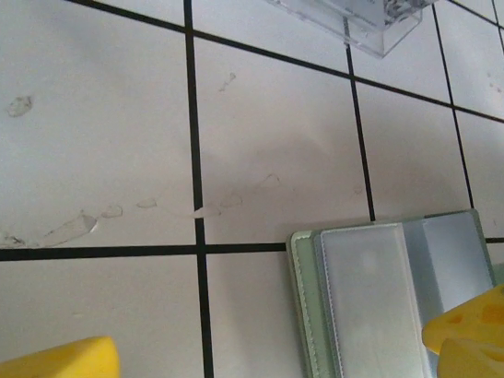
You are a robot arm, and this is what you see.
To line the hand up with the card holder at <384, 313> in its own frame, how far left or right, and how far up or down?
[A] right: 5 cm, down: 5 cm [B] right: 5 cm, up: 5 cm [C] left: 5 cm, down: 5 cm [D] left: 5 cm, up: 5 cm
A
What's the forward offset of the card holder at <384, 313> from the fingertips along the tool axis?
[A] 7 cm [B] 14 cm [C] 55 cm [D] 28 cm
A
